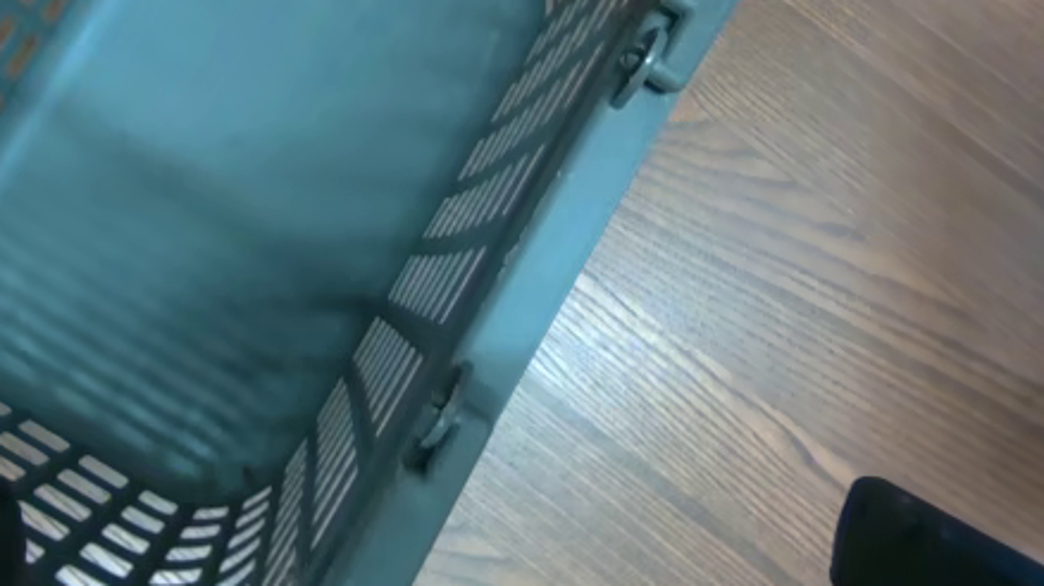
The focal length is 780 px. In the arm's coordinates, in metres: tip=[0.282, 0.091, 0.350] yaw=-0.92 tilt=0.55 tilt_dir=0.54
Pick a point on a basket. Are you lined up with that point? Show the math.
Basket: pixel (160, 103)
Spot straight below the gripper: (384, 411)
Error right in the picture ≈ -0.122 m
Error up in the picture ≈ 0.144 m
Picture right, in the arm's axes = (cos(yaw), sin(yaw)) = (cos(-0.92), sin(-0.92)) = (0.606, -0.796)
Picture up, in the arm's axes = (-sin(yaw), cos(yaw)) = (0.796, 0.606)
Move = error right · picture right + error up · picture up = -0.122 · (0.606, -0.796) + 0.144 · (0.796, 0.606) = (0.041, 0.184) m
Goal = tip + move = (0.282, 0.091) + (0.041, 0.184) = (0.323, 0.275) m
Distance to move = √(0.041² + 0.184²) = 0.189 m
Lined up (within 0.02 m)? 0.189 ≥ 0.02, so no
